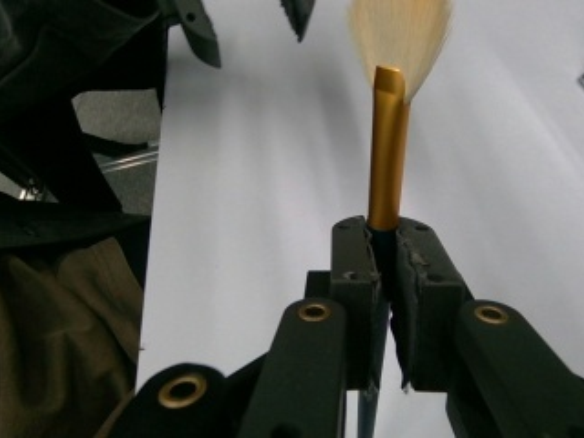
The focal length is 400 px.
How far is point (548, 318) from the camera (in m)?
0.19
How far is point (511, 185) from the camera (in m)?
0.23
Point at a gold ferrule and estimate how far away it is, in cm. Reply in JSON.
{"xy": [391, 108], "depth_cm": 8.3}
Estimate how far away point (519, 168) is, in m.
0.23
